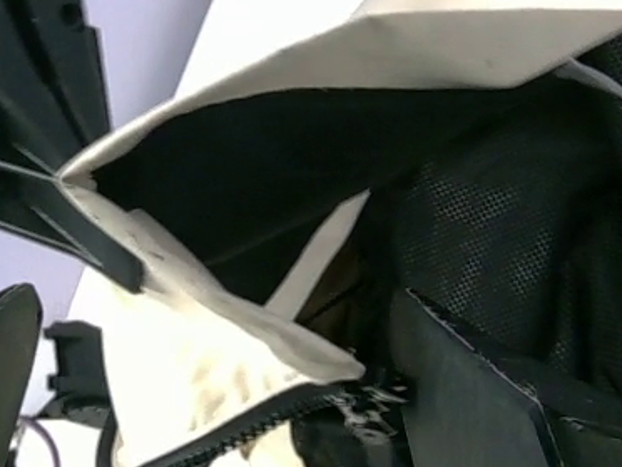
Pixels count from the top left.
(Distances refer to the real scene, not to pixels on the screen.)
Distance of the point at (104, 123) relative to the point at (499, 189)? The vector from the point at (499, 189) to the point at (104, 123) has a length of 21.9 centimeters.
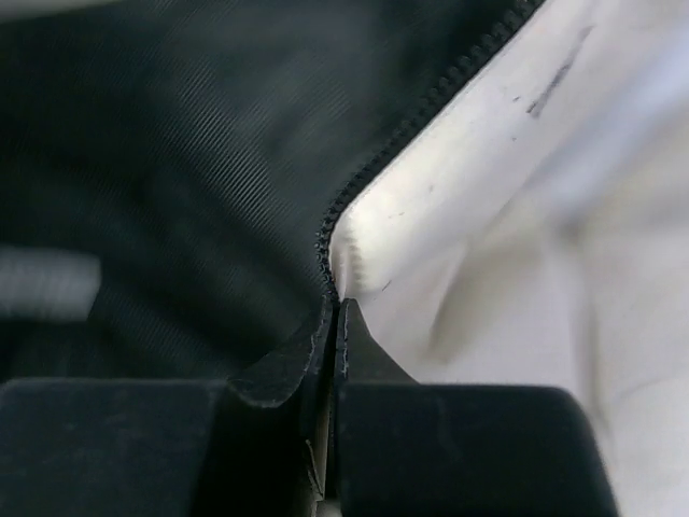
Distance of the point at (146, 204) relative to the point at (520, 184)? The vector from the point at (520, 184) to the point at (146, 204) has a length of 21.7 centimeters.
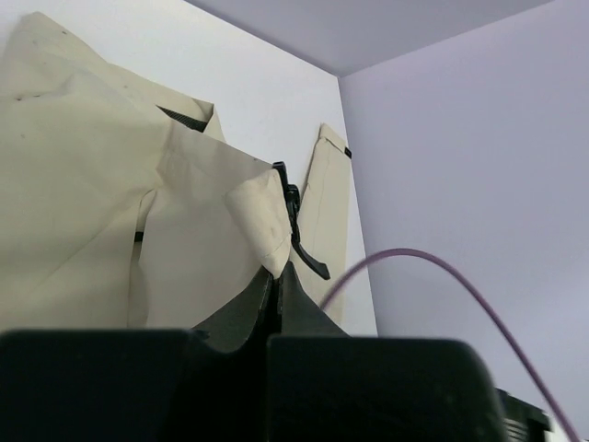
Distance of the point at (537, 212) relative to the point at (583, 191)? The vector from the point at (583, 191) to the point at (537, 212) has a length of 8.2 centimeters.
